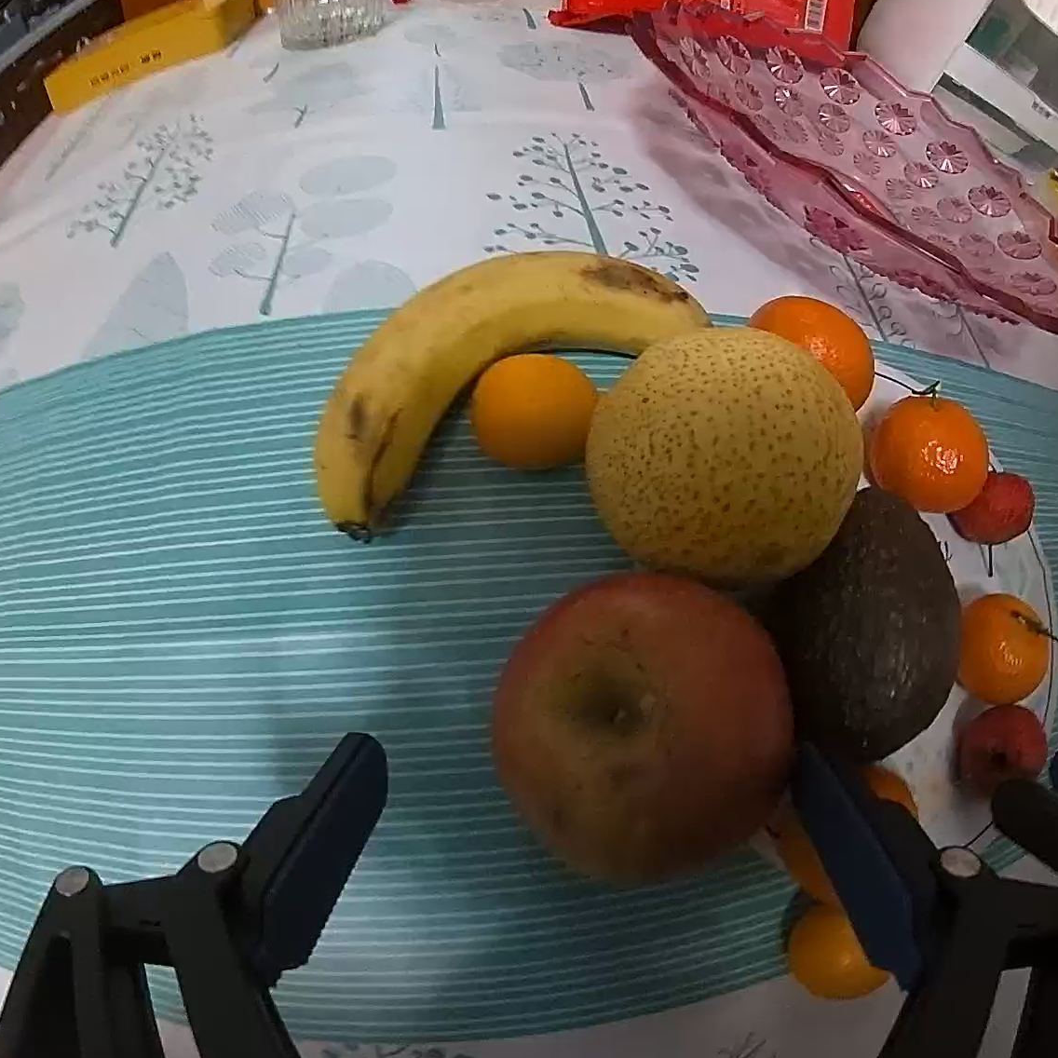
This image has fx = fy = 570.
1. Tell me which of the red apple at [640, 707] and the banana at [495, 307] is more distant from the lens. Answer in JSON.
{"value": "banana"}
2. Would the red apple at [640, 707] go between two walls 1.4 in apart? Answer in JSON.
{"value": false}
